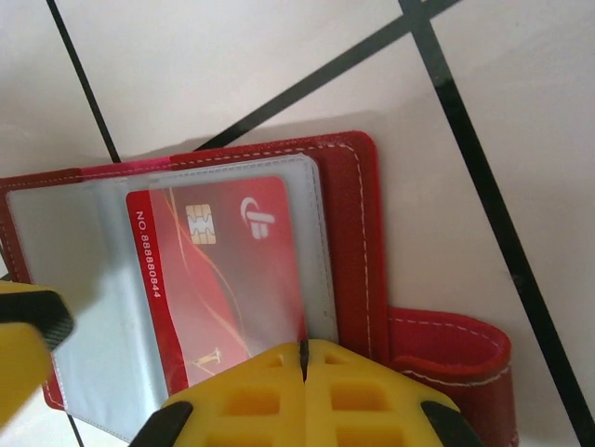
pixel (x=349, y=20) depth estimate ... 8 centimetres
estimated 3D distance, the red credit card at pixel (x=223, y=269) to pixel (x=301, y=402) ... 4 centimetres
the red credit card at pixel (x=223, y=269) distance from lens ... 10 centimetres
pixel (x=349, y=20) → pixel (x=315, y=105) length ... 2 centimetres
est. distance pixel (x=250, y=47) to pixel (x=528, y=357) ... 10 centimetres
